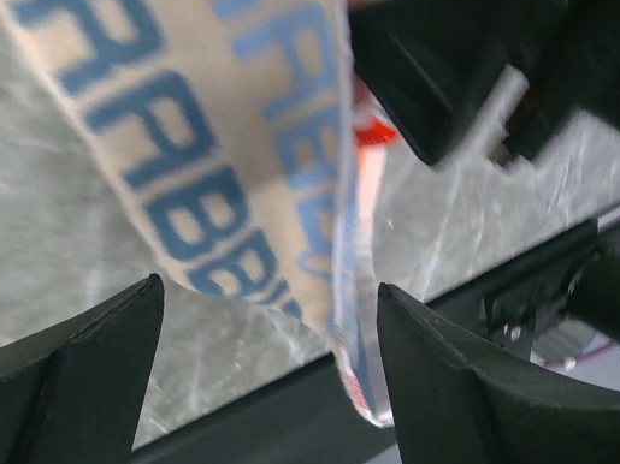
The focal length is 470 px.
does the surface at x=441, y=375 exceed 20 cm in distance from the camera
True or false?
false

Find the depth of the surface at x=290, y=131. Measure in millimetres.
199 mm.

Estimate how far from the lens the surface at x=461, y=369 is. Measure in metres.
I'd say 0.082 m.

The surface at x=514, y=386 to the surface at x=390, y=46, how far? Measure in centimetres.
Around 13.8 cm.

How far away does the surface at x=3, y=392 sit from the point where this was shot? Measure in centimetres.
About 6.5 cm from the camera.

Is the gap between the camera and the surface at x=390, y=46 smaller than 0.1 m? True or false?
false

